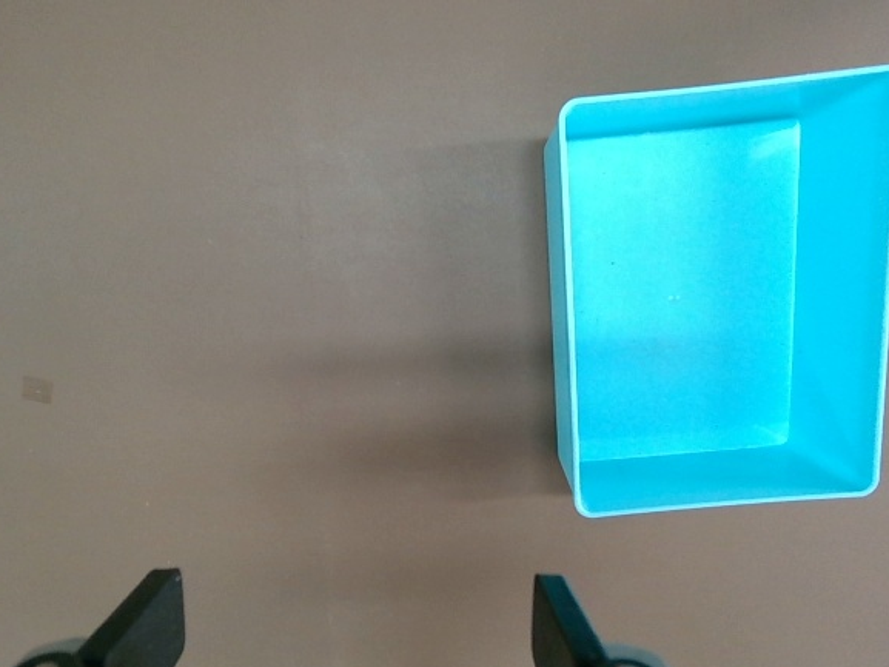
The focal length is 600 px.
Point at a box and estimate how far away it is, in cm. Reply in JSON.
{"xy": [718, 214], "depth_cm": 52.9}
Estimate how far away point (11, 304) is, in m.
0.558
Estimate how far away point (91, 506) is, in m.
0.594
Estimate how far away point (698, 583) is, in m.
0.594
